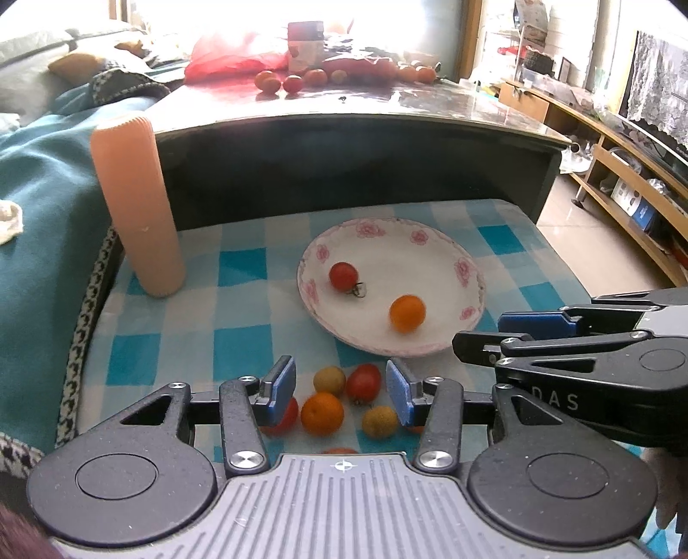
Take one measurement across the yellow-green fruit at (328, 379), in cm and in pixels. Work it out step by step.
Real size ≈ 2.5 cm
Edges: (313, 376), (345, 383)
Apparent size = √((345 - 313)² + (383 - 376)²) = 33 px
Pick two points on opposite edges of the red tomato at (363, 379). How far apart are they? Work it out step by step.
Real size ≈ 3.0 cm
Edges: (363, 364), (363, 403)
Apparent size = 403 - 364 = 39 px
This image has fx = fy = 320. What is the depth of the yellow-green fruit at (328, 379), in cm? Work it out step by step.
Depth = focal length · real size / apparent size = 320 · 2.5 / 33 = 24.2 cm
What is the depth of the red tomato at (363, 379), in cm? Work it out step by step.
Depth = focal length · real size / apparent size = 320 · 3.0 / 39 = 24.6 cm
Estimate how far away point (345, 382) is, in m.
0.243
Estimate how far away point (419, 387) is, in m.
0.108
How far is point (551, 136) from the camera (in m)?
0.354
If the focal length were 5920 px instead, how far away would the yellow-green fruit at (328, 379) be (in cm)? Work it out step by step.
Depth = focal length · real size / apparent size = 5920 · 2.5 / 33 = 448.5 cm
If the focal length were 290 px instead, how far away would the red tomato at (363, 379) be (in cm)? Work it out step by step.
Depth = focal length · real size / apparent size = 290 · 3.0 / 39 = 22.3 cm
